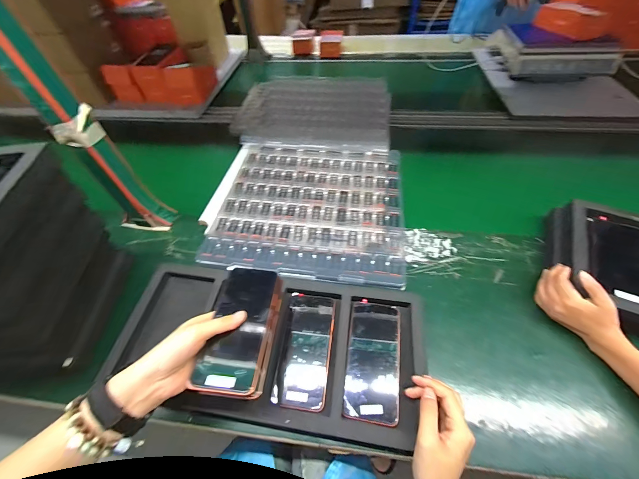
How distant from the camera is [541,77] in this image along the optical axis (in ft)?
3.008

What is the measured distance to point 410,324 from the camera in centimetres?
44.4

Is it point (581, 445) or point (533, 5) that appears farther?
point (533, 5)

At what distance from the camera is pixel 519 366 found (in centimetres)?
42.1

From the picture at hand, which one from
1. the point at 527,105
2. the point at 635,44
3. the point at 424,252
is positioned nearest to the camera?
the point at 424,252

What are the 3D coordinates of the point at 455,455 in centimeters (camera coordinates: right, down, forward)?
(15.7, 24.9, 31.3)

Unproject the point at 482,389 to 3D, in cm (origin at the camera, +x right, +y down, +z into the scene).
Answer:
(24.3, 22.5, 40.7)

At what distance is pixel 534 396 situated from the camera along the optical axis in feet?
1.307

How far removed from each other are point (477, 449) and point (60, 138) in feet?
2.563

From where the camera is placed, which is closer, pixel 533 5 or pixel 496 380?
pixel 496 380

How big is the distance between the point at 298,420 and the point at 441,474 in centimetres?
18.2

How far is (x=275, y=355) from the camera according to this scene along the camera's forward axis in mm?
428

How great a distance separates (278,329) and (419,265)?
0.968 feet

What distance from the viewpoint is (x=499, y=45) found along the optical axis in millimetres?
1004

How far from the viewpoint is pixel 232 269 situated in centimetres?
42.3

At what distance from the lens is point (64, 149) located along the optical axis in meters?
0.414

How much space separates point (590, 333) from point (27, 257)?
80.0 centimetres

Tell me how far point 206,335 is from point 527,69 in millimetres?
1240

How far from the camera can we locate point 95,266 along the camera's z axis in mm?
471

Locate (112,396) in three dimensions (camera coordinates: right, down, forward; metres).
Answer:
(-0.216, 0.163, 0.284)

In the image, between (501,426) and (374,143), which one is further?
(374,143)

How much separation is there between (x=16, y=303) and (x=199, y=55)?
101.5 cm

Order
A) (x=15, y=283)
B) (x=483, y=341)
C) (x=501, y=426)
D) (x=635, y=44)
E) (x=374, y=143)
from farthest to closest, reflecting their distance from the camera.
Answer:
(x=635, y=44), (x=374, y=143), (x=483, y=341), (x=501, y=426), (x=15, y=283)
